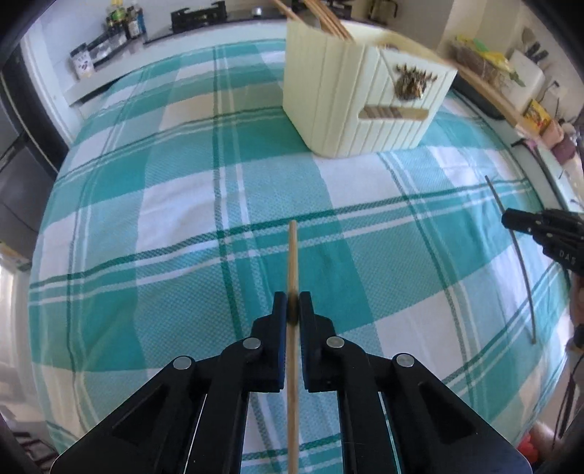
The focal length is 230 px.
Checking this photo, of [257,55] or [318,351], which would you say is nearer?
[318,351]

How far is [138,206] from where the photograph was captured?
17.9 centimetres

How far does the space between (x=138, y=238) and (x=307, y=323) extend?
16.5cm

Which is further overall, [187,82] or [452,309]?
[187,82]

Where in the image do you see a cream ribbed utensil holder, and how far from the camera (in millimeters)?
[350, 109], 161 millimeters

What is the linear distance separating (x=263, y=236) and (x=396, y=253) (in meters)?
0.111

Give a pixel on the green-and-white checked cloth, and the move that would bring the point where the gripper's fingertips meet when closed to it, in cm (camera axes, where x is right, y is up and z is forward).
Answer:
[175, 226], offset (-9.7, 4.7, 4.2)

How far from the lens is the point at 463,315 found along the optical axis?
152 mm

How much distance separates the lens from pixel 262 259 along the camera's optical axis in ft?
0.547

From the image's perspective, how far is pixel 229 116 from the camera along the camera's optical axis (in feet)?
0.789

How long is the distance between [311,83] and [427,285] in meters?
0.201

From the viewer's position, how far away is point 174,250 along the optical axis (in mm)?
164

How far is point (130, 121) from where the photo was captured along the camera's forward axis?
0.795 ft

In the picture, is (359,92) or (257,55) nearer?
(359,92)

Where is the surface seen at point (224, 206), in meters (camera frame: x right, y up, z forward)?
(-0.056, 0.029, 0.183)

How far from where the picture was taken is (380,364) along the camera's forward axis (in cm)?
6.5

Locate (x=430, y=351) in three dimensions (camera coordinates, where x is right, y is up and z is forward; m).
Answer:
(0.113, -0.088, 0.140)

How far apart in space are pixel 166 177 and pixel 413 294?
0.821 feet

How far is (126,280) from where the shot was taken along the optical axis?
14.9cm
